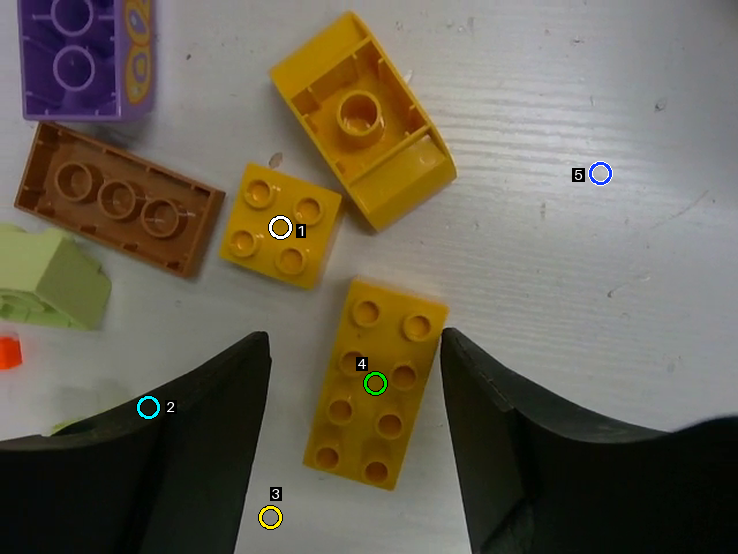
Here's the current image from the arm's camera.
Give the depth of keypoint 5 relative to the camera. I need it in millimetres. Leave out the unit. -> 152
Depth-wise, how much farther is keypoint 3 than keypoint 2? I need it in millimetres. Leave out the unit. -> 86
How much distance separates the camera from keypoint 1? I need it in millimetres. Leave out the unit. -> 141
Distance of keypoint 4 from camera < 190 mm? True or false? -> True.
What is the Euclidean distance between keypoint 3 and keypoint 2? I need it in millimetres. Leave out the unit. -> 108
